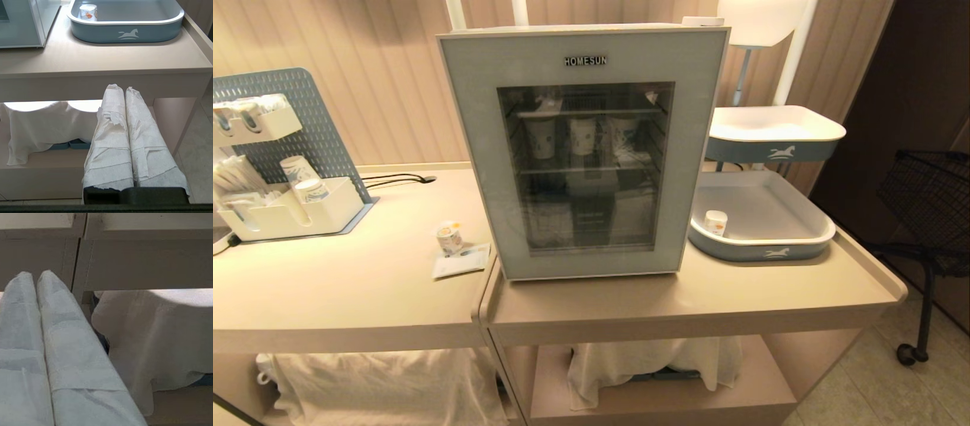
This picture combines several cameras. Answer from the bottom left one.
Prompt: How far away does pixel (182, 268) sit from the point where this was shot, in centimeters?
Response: 51.6 centimeters or so.

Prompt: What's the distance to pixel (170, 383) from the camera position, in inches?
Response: 34.6 inches from the camera.

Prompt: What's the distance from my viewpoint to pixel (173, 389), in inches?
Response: It's 35.8 inches away.

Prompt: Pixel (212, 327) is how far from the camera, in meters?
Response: Maybe 0.796 meters.

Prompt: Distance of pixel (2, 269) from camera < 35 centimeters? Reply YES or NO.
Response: NO

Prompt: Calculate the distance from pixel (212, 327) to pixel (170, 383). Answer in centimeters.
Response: It's about 15.7 centimeters.

